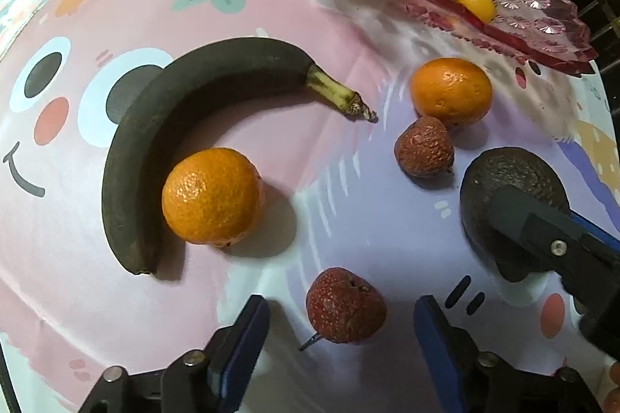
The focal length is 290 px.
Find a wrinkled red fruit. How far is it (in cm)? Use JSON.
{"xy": [346, 309], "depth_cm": 10.7}
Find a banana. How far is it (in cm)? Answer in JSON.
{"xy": [225, 73], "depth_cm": 11.0}
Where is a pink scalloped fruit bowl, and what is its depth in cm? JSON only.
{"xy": [537, 25], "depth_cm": 16.4}
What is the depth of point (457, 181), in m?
0.156
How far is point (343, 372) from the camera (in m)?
0.128
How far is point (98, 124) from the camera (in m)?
0.115
